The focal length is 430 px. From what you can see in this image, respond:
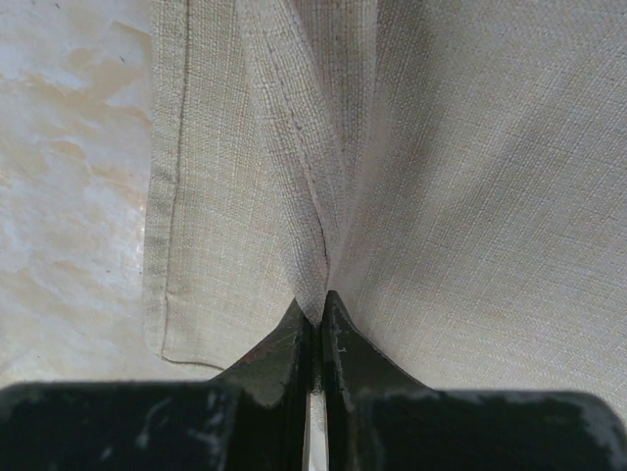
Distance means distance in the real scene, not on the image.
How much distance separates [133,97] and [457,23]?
10.5 centimetres

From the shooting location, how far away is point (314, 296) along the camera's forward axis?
0.128 meters

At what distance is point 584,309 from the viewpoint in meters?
0.145

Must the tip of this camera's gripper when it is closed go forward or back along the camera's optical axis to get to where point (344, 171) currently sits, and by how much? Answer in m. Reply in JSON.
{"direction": "back", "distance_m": 0.030}

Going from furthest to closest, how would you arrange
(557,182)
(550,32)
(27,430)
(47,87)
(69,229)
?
(69,229)
(47,87)
(557,182)
(550,32)
(27,430)

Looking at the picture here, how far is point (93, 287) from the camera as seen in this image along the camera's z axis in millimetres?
214

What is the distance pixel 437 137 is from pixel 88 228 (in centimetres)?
15.2

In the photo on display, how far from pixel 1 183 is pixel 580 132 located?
22.1cm

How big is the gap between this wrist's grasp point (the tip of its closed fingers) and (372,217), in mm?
33

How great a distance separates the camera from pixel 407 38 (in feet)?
0.366

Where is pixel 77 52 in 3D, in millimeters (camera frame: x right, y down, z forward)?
(-77, -59, 140)

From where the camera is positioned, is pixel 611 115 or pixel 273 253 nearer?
pixel 611 115

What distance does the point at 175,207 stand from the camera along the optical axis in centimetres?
16.8

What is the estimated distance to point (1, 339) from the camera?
272 mm

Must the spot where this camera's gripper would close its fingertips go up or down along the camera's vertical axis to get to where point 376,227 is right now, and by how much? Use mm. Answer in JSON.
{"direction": "up", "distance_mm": 24}

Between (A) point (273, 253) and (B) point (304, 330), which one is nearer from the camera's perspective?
(B) point (304, 330)

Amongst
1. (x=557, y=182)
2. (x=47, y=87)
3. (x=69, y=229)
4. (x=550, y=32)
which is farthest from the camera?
(x=69, y=229)

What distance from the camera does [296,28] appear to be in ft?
0.307

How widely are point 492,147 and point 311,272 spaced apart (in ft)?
0.211

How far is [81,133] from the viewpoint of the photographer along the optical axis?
0.159 meters

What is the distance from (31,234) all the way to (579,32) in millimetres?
227

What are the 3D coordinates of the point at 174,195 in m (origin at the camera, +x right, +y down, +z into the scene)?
(-0.053, -0.015, 0.165)

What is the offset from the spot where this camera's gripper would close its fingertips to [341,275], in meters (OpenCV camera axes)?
(0.009, -0.006, 0.016)

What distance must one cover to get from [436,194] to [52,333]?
23.5 cm

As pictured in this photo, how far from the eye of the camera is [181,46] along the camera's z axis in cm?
13.0

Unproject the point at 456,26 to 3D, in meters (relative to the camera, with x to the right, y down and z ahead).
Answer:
(0.037, -0.054, 0.107)

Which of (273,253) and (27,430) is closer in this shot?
(27,430)
